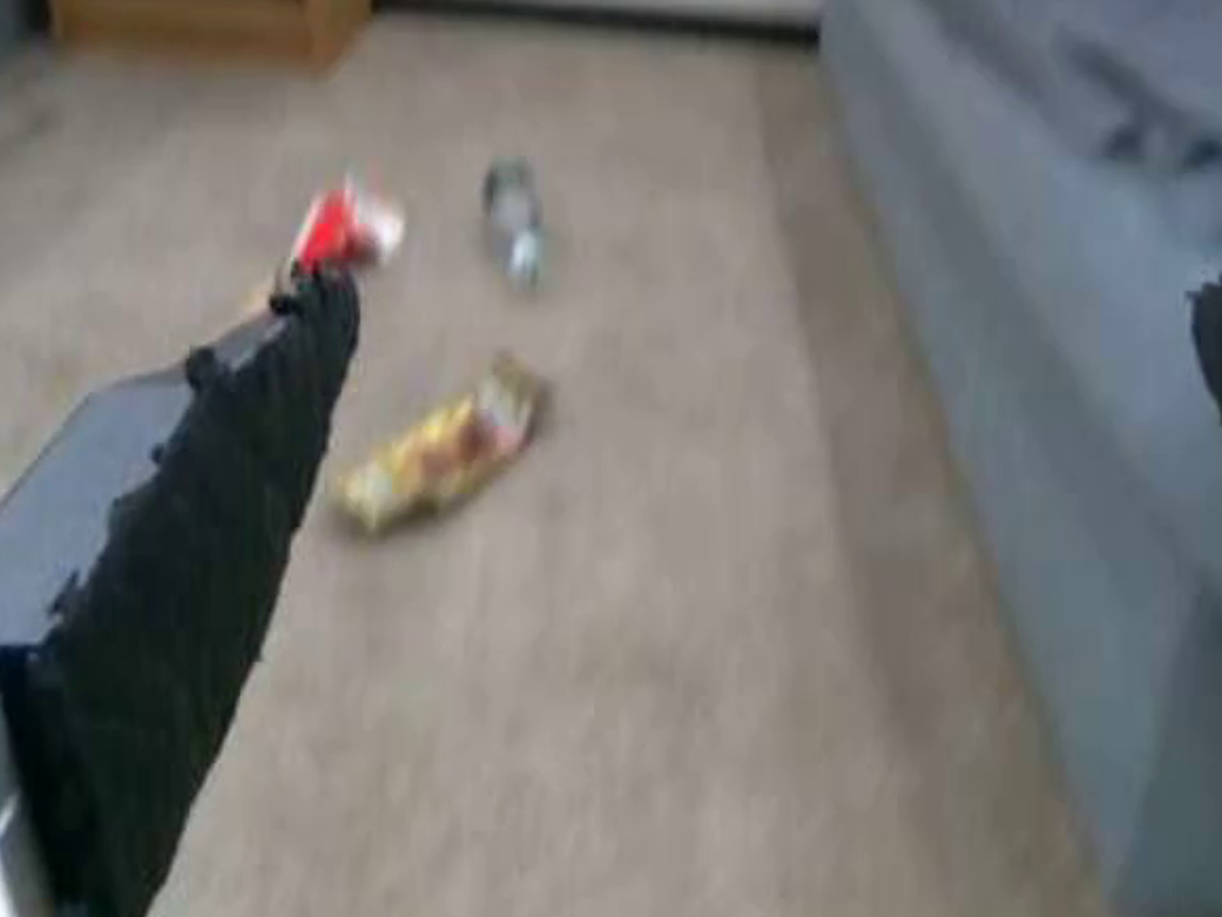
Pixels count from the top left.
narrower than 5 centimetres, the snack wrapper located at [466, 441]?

Nope

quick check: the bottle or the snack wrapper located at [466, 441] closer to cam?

The snack wrapper

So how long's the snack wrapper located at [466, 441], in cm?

20.3 centimetres

